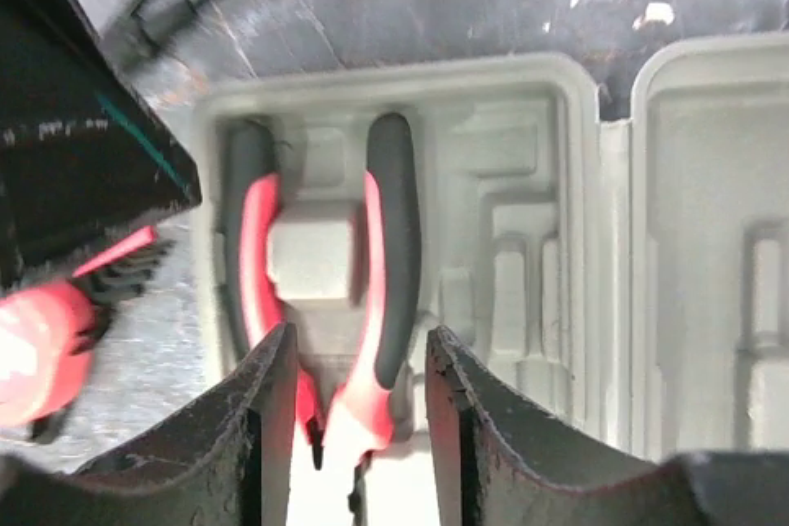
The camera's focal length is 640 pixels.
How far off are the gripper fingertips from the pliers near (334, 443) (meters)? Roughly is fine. About 0.07 m.
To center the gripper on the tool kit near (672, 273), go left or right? Right.
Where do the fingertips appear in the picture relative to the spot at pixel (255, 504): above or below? Above.
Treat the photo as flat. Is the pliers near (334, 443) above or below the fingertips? Below.
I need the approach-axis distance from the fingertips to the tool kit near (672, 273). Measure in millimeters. About 31 mm.
